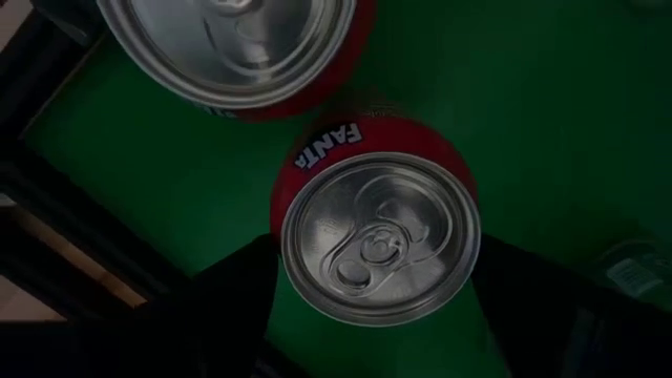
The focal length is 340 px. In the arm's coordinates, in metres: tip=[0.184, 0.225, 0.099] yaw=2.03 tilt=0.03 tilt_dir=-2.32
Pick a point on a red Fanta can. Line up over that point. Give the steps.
Red Fanta can: at (375, 227)
Going straight down, the gripper lands at: (369, 251)
Offset right in the picture ~ 0.000 m
Offset up in the picture ~ 0.014 m
Picture right, in the arm's axes = (cos(yaw), sin(yaw)) = (cos(2.03), sin(2.03)) = (-0.443, 0.896)
Picture up, in the arm's axes = (-sin(yaw), cos(yaw)) = (-0.896, -0.443)
Move = offset right * picture right + offset up * picture up = 0.000 * (-0.443, 0.896) + 0.014 * (-0.896, -0.443) = (-0.013, -0.006) m
Goal = tip + move = (0.184, 0.225) + (-0.013, -0.006) = (0.171, 0.219) m
Length of the move = sqrt((-0.013)**2 + (-0.006)**2) = 0.014 m
Lined up to begin with (within 0.02 m)? 0.014 < 0.02, so yes
